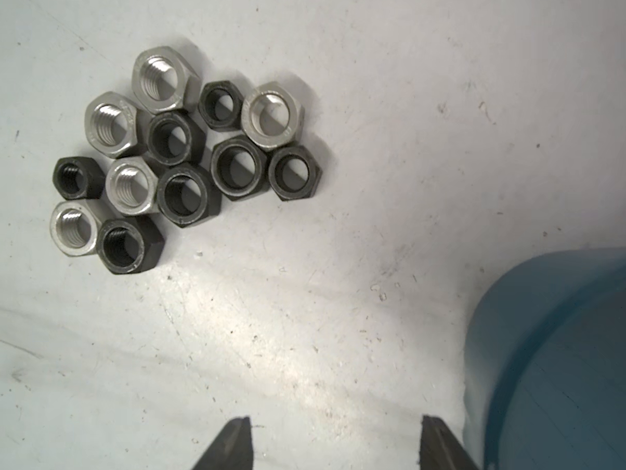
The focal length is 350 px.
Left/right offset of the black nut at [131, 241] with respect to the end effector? Measured left/right from the fingertips, the black nut at [131, 241] sits 9.8cm to the left.
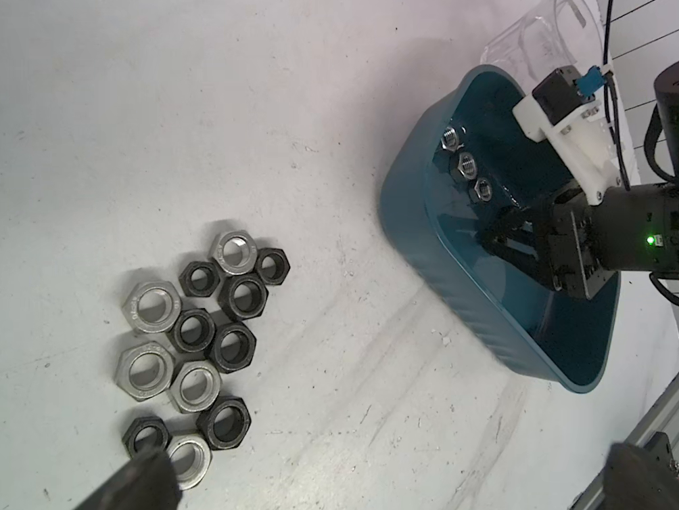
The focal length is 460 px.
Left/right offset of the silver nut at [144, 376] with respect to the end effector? Measured left/right from the fingertips, the silver nut at [144, 376] sits 11.5cm to the left.
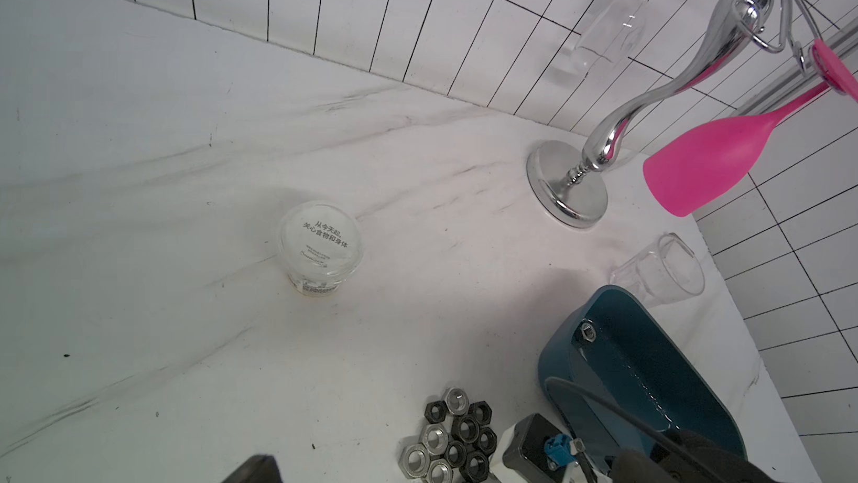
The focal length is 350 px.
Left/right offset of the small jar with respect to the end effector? Measured left/right from the fingertips, the small jar sits 9.7cm to the left.
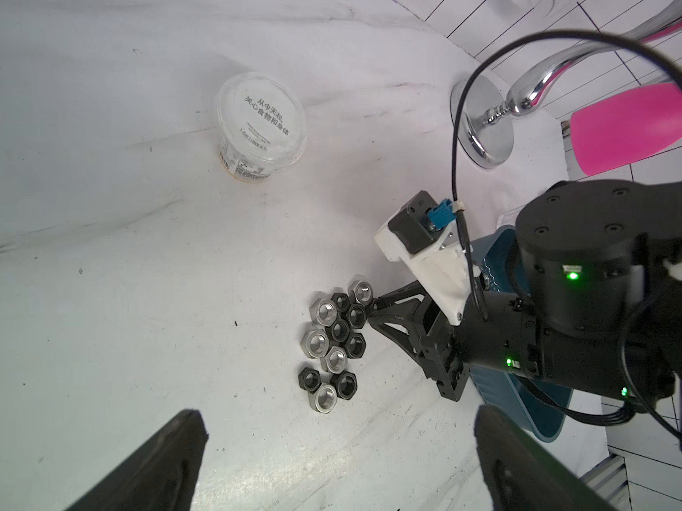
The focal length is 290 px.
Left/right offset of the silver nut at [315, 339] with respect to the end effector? Measured left/right from the fingertips, the silver nut at [315, 339] sits 1.5cm to the left.
